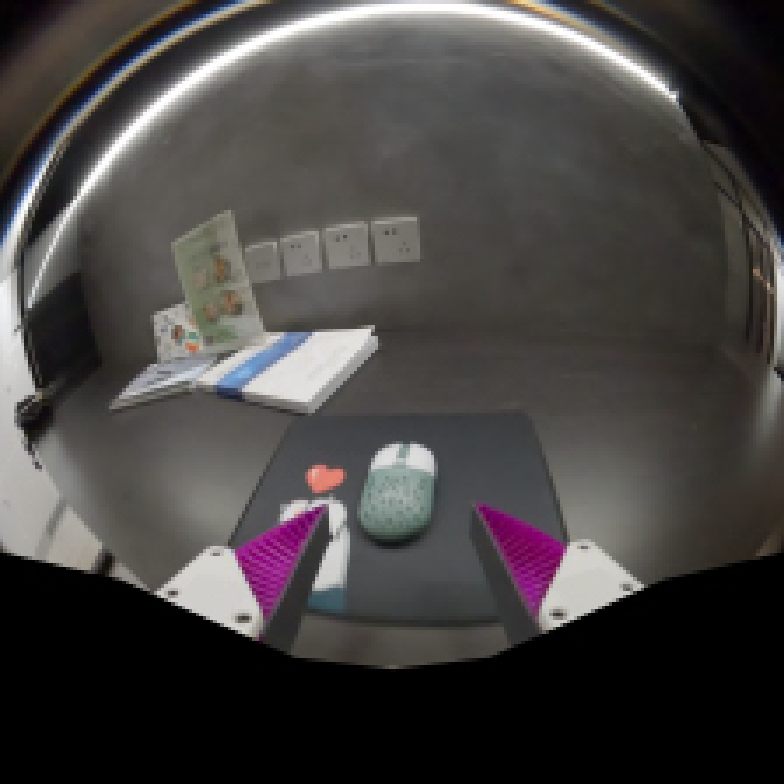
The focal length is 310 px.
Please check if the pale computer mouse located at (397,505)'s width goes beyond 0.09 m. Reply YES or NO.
NO
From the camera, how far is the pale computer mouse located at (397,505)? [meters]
about 0.229 m
